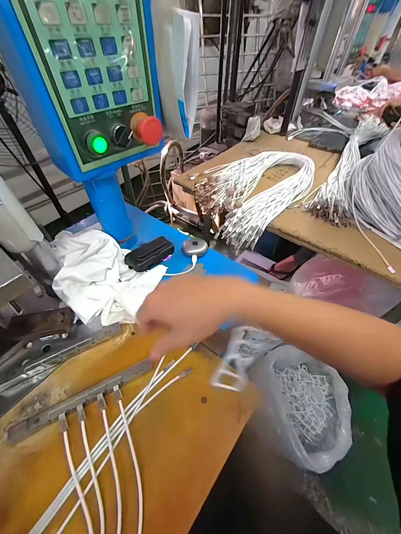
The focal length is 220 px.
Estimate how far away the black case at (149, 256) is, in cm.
45.4
